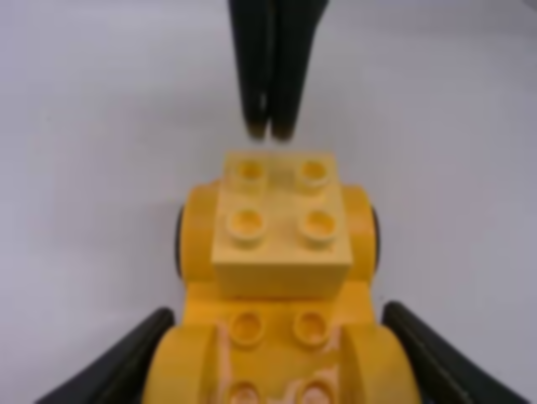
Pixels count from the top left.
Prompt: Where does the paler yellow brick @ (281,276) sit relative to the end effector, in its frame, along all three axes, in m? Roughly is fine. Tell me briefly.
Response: Looks like 0.00 metres right, 0.02 metres up and 0.01 metres back.

